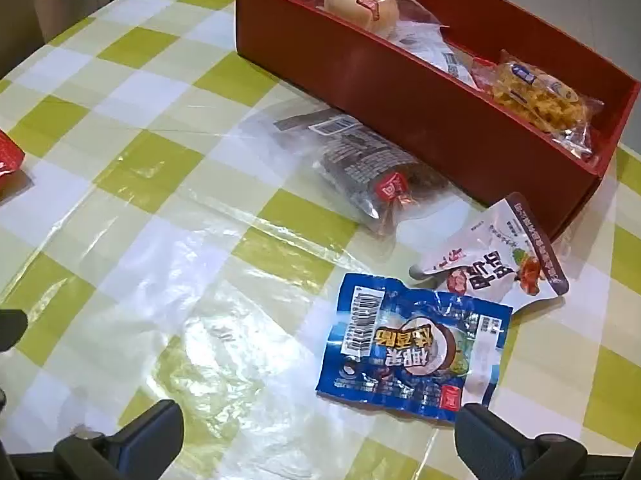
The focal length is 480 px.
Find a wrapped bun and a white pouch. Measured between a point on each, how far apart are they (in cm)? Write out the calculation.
Wrapped bun: pixel (363, 3), depth ≈ 30.3 cm
White pouch: pixel (498, 260), depth ≈ 25.8 cm
Offset in the image plane ≈ 20.7 cm
Depth offset = 30.3 - 25.8 = 4.5 cm
Distance = sqrt(offset in the image plane^2 + depth offset^2) = sqrt(20.7^2 + 4.5^2) = 21.2 cm
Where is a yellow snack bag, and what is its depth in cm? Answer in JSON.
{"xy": [539, 99], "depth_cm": 30.4}
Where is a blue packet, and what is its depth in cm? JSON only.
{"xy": [414, 356], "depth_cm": 22.7}
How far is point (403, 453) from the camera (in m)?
0.221
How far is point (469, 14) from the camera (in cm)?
36.8
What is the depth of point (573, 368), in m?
0.246
